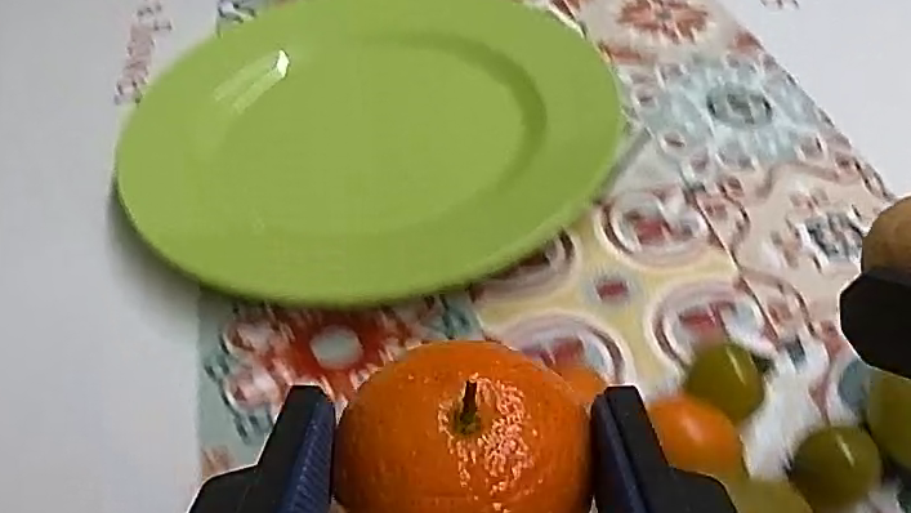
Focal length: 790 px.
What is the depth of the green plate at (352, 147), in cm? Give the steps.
Physical size ≈ 21.4 cm
Edges: (120, 198), (617, 91)
Size in pixels = sqrt((617 - 120)^2 + (198 - 91)^2) = 508 px
Depth = focal length * physical size / size in pixels = 790 * 21.4 / 508 = 33.3 cm
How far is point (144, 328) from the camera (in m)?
0.277
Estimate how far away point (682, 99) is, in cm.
36.8
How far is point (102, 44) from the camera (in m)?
0.443
